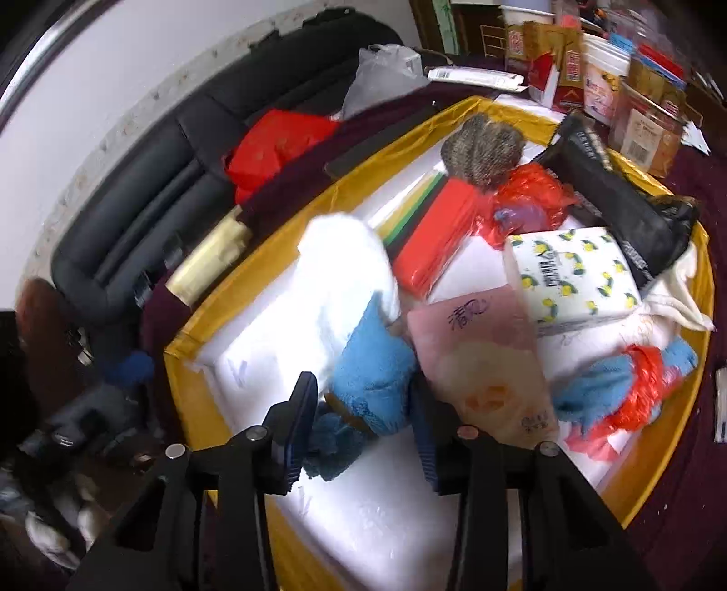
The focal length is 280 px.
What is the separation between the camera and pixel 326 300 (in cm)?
14.0

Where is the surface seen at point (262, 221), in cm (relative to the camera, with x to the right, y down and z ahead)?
(-9.2, -7.8, 23.7)

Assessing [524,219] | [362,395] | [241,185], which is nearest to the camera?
[362,395]

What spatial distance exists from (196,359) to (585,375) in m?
0.226

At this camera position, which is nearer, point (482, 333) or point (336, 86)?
point (482, 333)

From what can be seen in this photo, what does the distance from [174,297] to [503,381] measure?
10.97 inches

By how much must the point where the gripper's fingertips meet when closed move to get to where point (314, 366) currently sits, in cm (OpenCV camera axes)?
(-2.5, -0.7, 0.5)

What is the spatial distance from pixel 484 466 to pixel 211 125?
1099 mm

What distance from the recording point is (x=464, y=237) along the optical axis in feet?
0.501

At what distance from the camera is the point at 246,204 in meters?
0.262

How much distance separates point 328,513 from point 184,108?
3.818 ft

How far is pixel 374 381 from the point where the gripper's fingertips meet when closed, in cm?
2.0

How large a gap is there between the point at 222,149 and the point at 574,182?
1015 millimetres

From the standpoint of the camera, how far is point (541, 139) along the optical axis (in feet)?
0.507

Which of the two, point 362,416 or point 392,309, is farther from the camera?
point 392,309

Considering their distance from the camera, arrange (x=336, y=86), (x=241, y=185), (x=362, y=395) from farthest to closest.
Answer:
1. (x=336, y=86)
2. (x=241, y=185)
3. (x=362, y=395)

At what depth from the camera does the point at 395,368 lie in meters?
0.112

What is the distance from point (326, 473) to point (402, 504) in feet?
0.134

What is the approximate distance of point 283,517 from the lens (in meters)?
0.118

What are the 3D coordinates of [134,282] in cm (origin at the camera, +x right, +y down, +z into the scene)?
(-86.5, -9.0, 79.4)

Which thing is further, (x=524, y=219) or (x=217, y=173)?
(x=217, y=173)

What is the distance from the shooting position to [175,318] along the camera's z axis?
0.217 meters

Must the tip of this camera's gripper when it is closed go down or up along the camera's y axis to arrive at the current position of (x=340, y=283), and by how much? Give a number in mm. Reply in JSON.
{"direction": "up", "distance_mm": 48}

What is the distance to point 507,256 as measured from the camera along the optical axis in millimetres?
135

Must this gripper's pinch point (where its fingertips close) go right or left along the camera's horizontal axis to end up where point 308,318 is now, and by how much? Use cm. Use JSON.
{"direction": "left", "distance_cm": 2.9}

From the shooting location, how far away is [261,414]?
15.2 cm

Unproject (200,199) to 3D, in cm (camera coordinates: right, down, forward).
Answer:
(-55.7, -36.5, 79.5)
